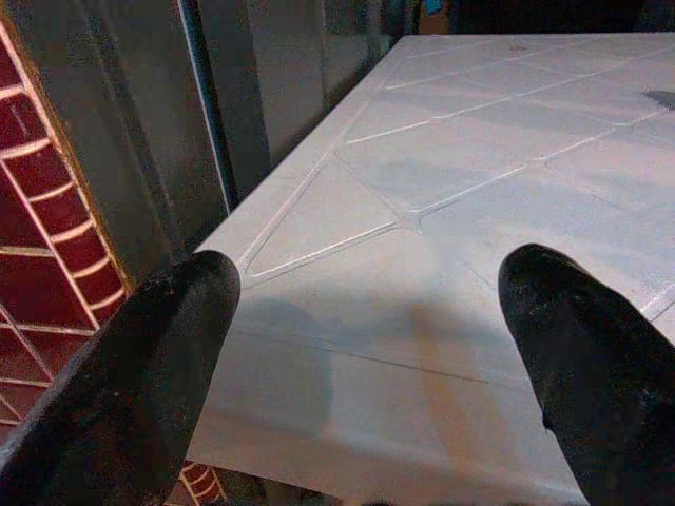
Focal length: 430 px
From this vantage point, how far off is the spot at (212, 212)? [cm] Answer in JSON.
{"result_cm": 28.3}
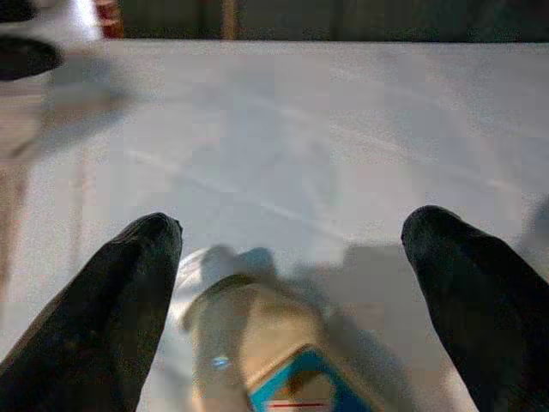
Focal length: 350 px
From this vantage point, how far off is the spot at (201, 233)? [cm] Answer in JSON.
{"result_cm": 20.9}
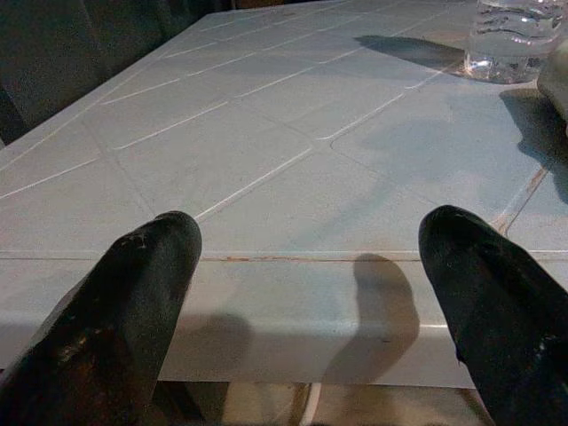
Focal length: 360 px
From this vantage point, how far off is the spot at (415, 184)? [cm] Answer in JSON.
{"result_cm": 18.3}
